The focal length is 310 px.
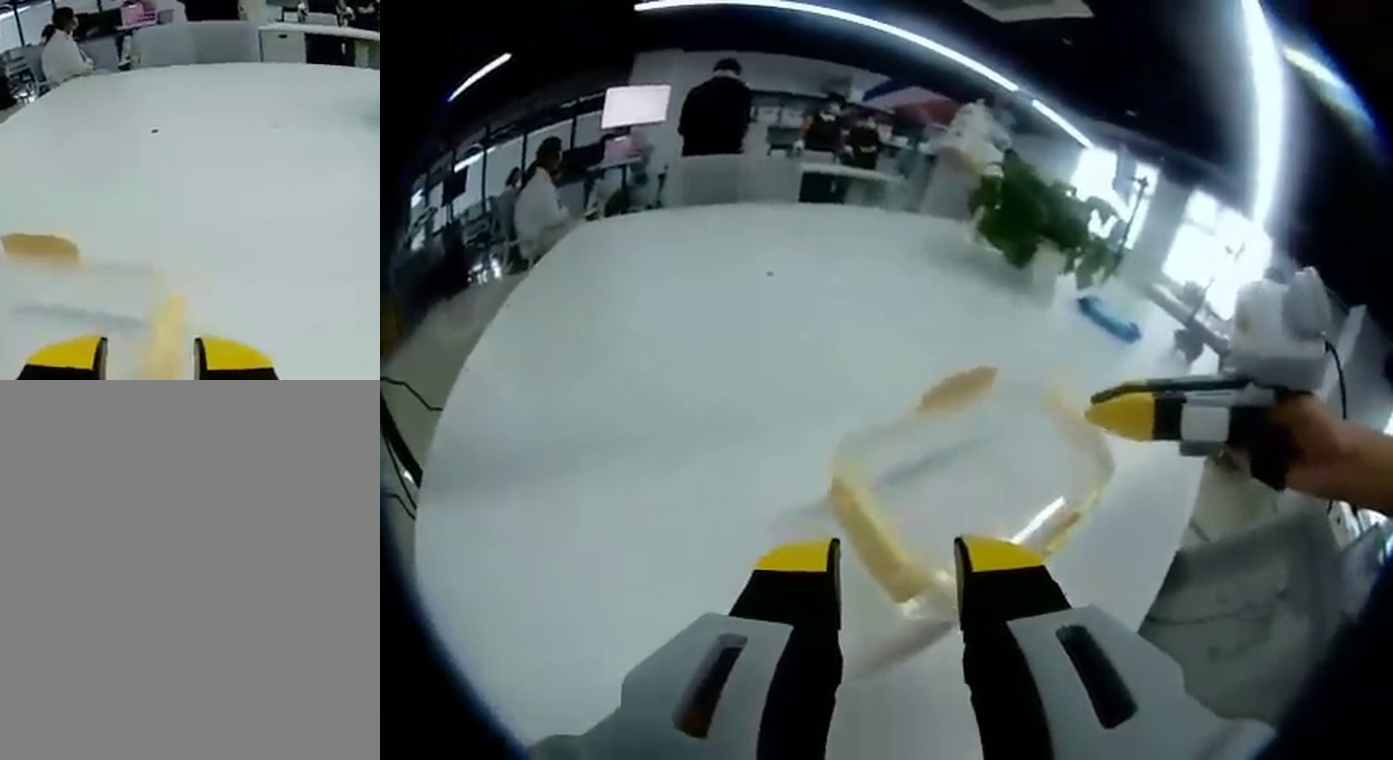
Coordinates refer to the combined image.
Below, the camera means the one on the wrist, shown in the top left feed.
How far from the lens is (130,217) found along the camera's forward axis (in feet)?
1.106

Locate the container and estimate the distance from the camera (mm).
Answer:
[48, 305], 237 mm

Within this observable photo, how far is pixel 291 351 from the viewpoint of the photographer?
0.190 meters

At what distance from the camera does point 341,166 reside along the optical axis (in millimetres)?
393

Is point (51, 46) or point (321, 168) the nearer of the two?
point (321, 168)

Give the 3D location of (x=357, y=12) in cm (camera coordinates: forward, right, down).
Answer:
(263.5, 195.6, -194.0)

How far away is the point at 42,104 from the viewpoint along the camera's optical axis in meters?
0.847

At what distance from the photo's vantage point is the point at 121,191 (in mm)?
384

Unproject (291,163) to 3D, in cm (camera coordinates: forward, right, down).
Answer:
(40.9, 14.2, -3.6)

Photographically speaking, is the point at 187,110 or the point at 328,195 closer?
the point at 328,195

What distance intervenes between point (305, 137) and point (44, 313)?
0.445 metres

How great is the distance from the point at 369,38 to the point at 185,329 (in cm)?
298.2

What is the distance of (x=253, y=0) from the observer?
7.001ft

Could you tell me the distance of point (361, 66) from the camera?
8.172 ft

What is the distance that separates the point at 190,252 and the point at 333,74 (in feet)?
2.750

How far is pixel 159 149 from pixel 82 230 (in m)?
0.205

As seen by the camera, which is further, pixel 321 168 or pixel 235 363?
pixel 321 168

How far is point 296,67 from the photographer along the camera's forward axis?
0.932 meters
